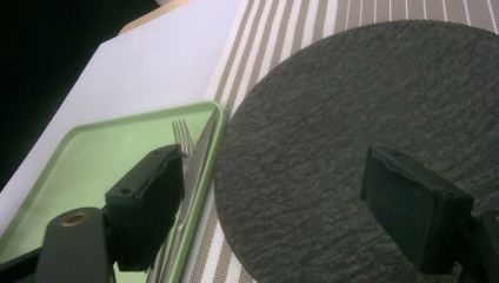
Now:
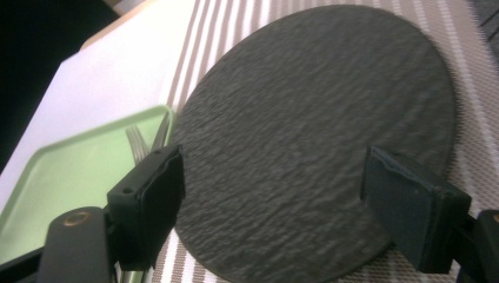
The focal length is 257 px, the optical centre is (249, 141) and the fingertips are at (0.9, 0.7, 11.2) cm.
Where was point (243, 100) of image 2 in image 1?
[305, 109]
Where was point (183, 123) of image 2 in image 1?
[236, 124]
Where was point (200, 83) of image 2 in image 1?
[258, 84]
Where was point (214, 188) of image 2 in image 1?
[270, 198]
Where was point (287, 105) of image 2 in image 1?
[358, 121]
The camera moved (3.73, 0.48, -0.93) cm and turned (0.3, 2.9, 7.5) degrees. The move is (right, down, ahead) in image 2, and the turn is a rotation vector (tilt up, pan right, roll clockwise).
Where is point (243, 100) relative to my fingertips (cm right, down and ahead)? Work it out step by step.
Match in image 1: (305, 109)
Lens distortion: small
Corrected for the turn = (305, 109) rotated by (-0.3, -2.9, -7.5) degrees = (287, 105)
Shift in x = 287 - 243 = 44 px
Pixels from centre = 287 - 249 = 38 px
Depth = (focal length × move right - pixels from centre × move ahead) / shift = (257 × 3.73 - 38 × (-0.93)) / 44 = (958.61 - (-35.34)) / 44 = 993.95 / 44 = 22.6 cm
Right of the camera = (x - centre x) × depth / focal length = (243 - 249) × 22.6 / 257 = -0.5 cm
Down from the camera = (y - centre y) × depth / focal length = (100 - 141) × 22.6 / 257 = -3.6 cm
From the fingertips = (right, down, depth) - fingertips = (-0.5, -3.6, 22.6) - (0.9, 0.7, 11.2) = (-1.4, -4.3, 11.4) cm
Is that point where the fingertips would close? no
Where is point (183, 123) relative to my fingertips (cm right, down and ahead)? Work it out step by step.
Match in image 1: (236, 124)
Lens distortion: small
Corrected for the turn = (236, 124) rotated by (-0.3, -2.9, -7.5) degrees = (221, 128)
Shift in x = 221 - 183 = 38 px
Pixels from centre = 221 - 249 = -28 px
Depth = (focal length × move right - pixels from centre × move ahead) / shift = (257 × 3.73 - (-28) × (-0.93)) / 38 = (958.61 - 26.04) / 38 = 932.57 / 38 = 24.5 cm
Right of the camera = (x - centre x) × depth / focal length = (183 - 249) × 24.5 / 257 = -6.3 cm
Down from the camera = (y - centre y) × depth / focal length = (123 - 141) × 24.5 / 257 = -1.7 cm
From the fingertips = (right, down, depth) - fingertips = (-6.3, -1.7, 24.5) - (0.9, 0.7, 11.2) = (-7.2, -2.4, 13.3) cm
Is that point where the fingertips would close? no
